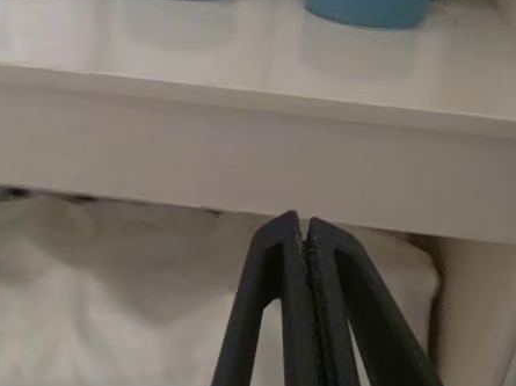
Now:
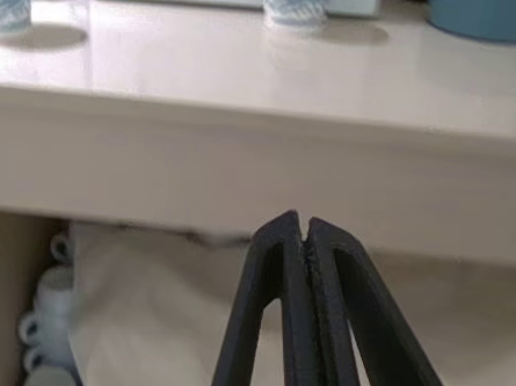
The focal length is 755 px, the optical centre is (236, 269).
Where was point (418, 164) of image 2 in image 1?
[4, 100]
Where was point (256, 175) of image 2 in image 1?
out of view
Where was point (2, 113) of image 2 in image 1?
out of view
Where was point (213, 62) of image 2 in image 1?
out of view
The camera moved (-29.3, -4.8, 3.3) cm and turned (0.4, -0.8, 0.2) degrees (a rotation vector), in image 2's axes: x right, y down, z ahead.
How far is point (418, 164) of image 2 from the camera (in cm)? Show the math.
Match in image 1: (4, 100)
Lens distortion: small
With the camera's turn undone = (4, 100) rotated by (-0.4, 0.8, -0.2) degrees = (15, 107)
Parallax in x = 15 − 418 = -403 px
Pixels from centre = 15 − 236 = -221 px
Depth = (focal length × move right − pixels from centre × move ahead) ÷ parallax = (755 × (-29.3) − (-221) × 3.3) ÷ (-403) = (-22121.5 − (-729.3)) ÷ (-403) = -21392.2 ÷ (-403) = 53.1 cm
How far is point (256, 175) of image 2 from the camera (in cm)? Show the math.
Match in image 1: out of view, so can't triangulate
Depth by eye ≈ 54.9 cm
